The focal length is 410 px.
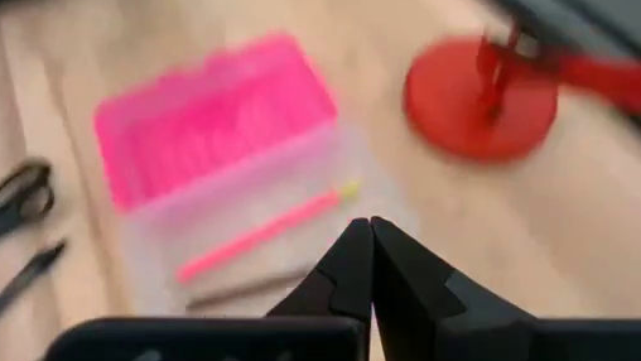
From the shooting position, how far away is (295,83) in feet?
1.440

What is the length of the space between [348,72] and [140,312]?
1.007 ft

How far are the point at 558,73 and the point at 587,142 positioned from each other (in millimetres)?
149

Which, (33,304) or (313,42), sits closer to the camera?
(33,304)

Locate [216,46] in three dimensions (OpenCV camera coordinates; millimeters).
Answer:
(-123, -159, 479)

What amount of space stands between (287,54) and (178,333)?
0.453m

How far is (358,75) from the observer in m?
0.441

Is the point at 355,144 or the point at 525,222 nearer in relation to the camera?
the point at 525,222

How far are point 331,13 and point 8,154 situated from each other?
0.389 meters

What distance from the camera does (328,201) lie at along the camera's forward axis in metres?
0.373

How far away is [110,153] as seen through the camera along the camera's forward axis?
1.366 feet

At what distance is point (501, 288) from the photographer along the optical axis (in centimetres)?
32.8

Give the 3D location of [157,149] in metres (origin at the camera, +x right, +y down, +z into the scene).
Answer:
(-0.164, -0.031, 0.412)

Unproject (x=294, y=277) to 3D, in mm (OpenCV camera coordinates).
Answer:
(-21, 80, 343)

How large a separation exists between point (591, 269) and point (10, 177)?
1.775ft

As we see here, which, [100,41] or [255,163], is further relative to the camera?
[100,41]

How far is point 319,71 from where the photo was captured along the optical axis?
44.7 cm

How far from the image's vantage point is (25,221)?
0.387 m

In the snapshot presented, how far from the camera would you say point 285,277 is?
34.4cm

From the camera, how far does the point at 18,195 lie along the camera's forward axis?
1.306 ft

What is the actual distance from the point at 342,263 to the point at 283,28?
455 mm

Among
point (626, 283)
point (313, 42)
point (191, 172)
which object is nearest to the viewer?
point (626, 283)

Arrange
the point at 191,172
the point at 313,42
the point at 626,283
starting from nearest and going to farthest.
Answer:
the point at 626,283 → the point at 191,172 → the point at 313,42
